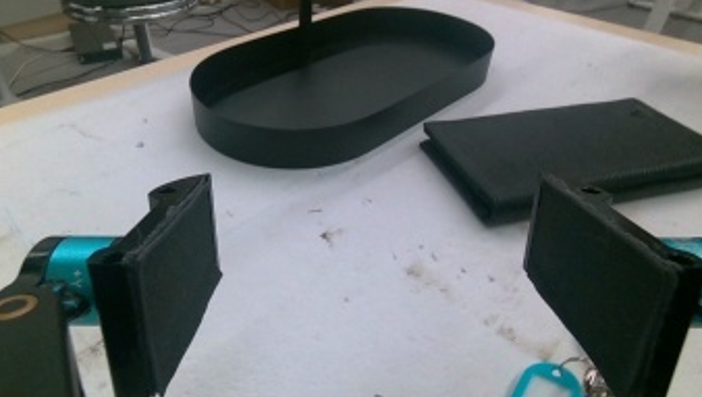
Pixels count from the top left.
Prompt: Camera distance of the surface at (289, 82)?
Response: 39.3 cm.

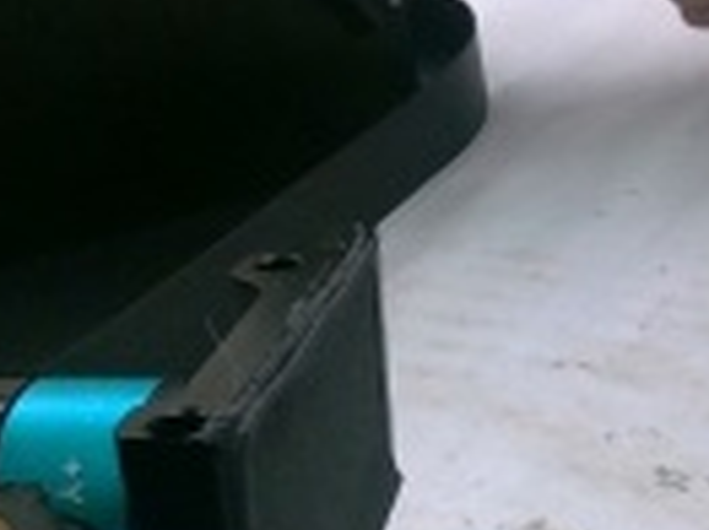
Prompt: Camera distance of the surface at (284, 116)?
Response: 39.9 cm.

